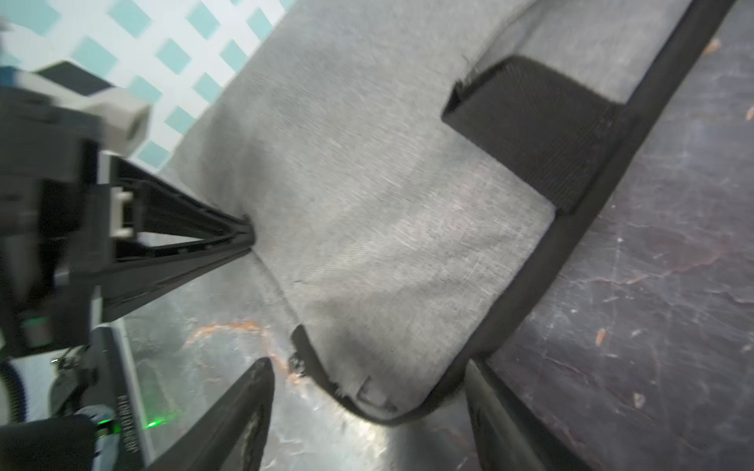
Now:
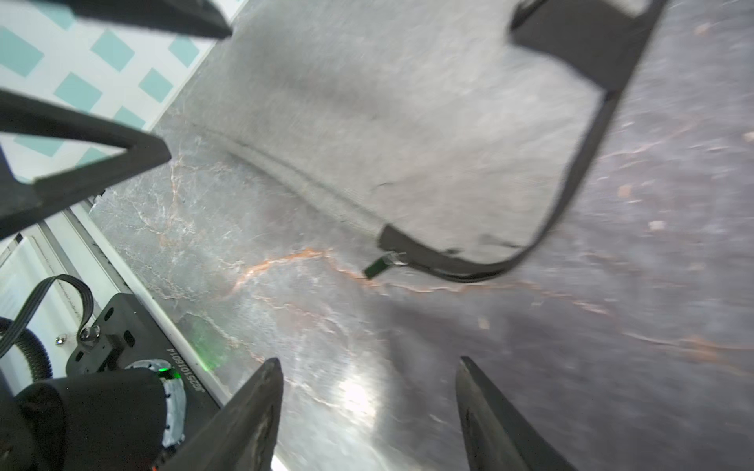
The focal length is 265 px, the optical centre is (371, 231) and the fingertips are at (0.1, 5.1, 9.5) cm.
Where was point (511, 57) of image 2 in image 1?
[453, 146]
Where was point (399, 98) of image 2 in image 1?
[337, 179]
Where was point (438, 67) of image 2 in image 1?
[379, 148]
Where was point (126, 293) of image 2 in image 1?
[105, 327]
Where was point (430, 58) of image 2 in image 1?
[373, 136]
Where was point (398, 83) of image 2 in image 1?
[338, 160]
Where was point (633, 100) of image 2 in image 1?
[632, 207]
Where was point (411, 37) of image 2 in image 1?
[360, 109]
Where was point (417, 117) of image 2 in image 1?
[348, 208]
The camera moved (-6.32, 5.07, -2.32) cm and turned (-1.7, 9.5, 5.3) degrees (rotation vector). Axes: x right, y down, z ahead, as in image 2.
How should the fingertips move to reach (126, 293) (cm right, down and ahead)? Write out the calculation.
In image 1: (105, 327)
Lens distortion: small
Corrected for the turn = (105, 327) rotated by (1.7, -9.5, -5.3) degrees = (16, 369)
Disparity in x = 16 - 126 = -110 px
Pixels from centre = 16 - 371 = -355 px
Depth = (focal length * move right - pixels from centre * move ahead) / disparity = (265 * (-6.32) - (-355) * (-2.32)) / (-110) = (-1674.8 - 823.6) / (-110) = -2498.4 / (-110) = 22.7 cm
Right of the camera ≈ -21.1 cm
Down from the camera ≈ 5.0 cm
From the fingertips = (right, down, depth) - fingertips = (-21.1, 5.0, 22.7) - (0.1, 5.1, 9.5) = (-21.2, -0.1, 13.2) cm
Between the fingers? no
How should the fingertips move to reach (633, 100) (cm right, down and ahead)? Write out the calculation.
In image 1: (632, 207)
Lens distortion: small, but non-square pixels can throw off triangulation
Estimated depth ≈ 16.2 cm
Right of the camera ≈ 16.1 cm
Down from the camera ≈ -7.5 cm
From the fingertips = (right, down, depth) - fingertips = (16.1, -7.5, 16.2) - (0.1, 5.1, 9.5) = (16.0, -12.6, 6.7) cm
Between the fingers? no
